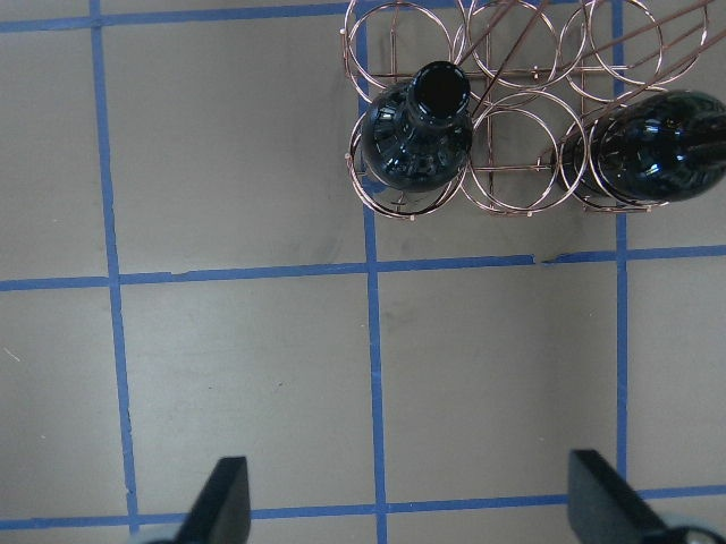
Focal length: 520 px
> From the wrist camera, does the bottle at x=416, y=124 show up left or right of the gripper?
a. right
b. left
a
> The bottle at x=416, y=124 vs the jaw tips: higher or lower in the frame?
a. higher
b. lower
a
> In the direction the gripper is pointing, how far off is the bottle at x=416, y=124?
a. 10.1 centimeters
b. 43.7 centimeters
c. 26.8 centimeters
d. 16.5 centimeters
a
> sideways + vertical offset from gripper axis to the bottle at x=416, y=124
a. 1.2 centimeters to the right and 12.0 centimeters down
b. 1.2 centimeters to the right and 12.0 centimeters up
b
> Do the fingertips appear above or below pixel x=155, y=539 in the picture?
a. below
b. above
b
